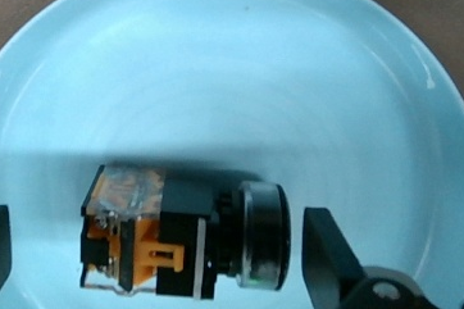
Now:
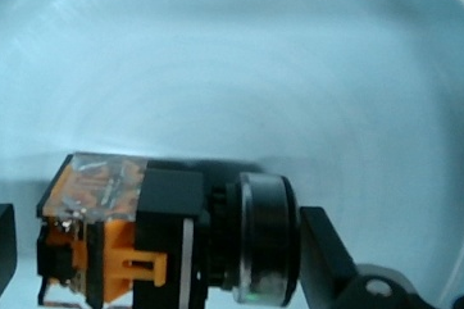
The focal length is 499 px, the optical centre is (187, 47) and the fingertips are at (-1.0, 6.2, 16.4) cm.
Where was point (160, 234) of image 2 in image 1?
[179, 230]
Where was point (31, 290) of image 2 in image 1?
[74, 274]
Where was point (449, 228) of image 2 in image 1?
[418, 215]
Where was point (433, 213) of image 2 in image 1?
[404, 207]
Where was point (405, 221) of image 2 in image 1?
[381, 215]
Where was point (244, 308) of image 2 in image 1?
[245, 291]
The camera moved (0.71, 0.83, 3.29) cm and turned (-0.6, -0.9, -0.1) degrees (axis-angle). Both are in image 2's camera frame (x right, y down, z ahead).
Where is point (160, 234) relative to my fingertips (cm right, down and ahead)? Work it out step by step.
Same point in image 1: (179, 230)
Lens distortion: small
Corrected for the turn = (179, 230) rotated by (0.6, 0.9, 0.1) degrees = (187, 224)
Parallax in x = 187 - 160 = 27 px
Pixels from centre = 187 - 187 = 0 px
Depth = (focal length * move right - pixels from centre * move ahead) / parallax = (499 * 0.71 - 0 * 3.29) / 27 = (354.29 - 0) / 27 = 354.29 / 27 = 13.1 cm
Right of the camera = (x - centre x) * depth / focal length = (160 - 187) * 13.1 / 499 = -0.7 cm
Down from the camera = (y - centre y) * depth / focal length = (234 - 47) * 13.1 / 499 = 4.9 cm
From the fingertips = (right, down, depth) - fingertips = (-0.7, 4.9, 13.1) - (-1.0, 6.2, 16.4) = (0.3, -1.3, -3.3) cm
Between the fingers? maybe
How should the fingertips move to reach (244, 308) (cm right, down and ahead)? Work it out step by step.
Same point in image 1: (245, 291)
Lens distortion: small
Corrected for the turn = (245, 291) rotated by (0.6, 0.9, 0.1) degrees = (252, 285)
Parallax in y = 285 - 308 = -23 px
Pixels from centre = 285 - 47 = 238 px
Depth = (focal length * move down - pixels from centre * move ahead) / parallax = (499 * 0.83 - 238 * 3.29) / (-23) = (414.17 - 783.02) / (-23) = -368.85 / (-23) = 16.0 cm
Right of the camera = (x - centre x) * depth / focal length = (244 - 187) * 16.0 / 499 = 1.8 cm
Down from the camera = (y - centre y) * depth / focal length = (308 - 47) * 16.0 / 499 = 8.4 cm
From the fingertips = (right, down, depth) - fingertips = (1.8, 8.4, 16.0) - (-1.0, 6.2, 16.4) = (2.8, 2.2, -0.4) cm
Between the fingers? no
